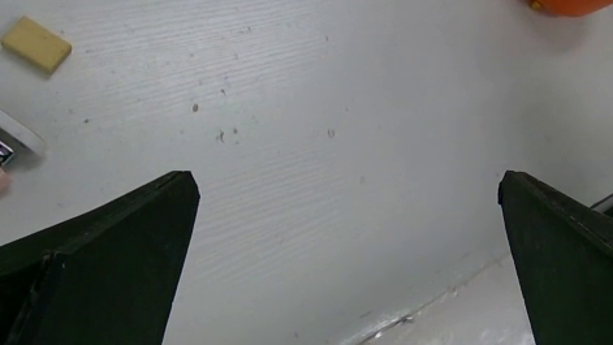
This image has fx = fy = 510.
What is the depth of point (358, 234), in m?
0.405
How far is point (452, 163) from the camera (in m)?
0.469
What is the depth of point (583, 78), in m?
0.595
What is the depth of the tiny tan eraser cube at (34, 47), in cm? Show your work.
True span ≈ 2.2 cm
Endpoints: (27, 59), (46, 29)
Span in pixels = √((46 − 27)² + (59 − 29)²) = 36 px
Distance = focal length × true span / span in pixels = 510 × 2.2 / 36 = 31.2 cm
